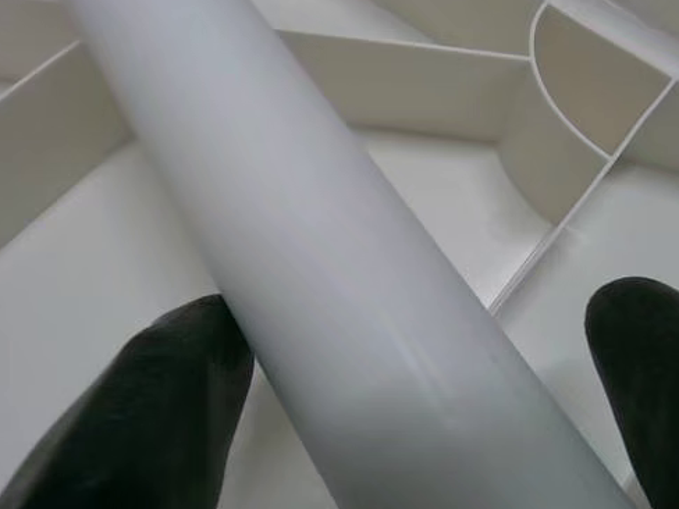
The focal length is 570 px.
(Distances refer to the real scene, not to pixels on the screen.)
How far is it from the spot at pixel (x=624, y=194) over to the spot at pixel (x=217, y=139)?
about 11.6 cm
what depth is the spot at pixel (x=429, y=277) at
about 8.0 cm
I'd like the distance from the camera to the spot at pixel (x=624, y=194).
about 15.1 cm
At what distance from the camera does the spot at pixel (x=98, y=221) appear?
about 15.2 cm
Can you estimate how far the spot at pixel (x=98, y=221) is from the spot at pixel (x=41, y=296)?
about 2.4 cm
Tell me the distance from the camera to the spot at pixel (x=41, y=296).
about 14.3 cm
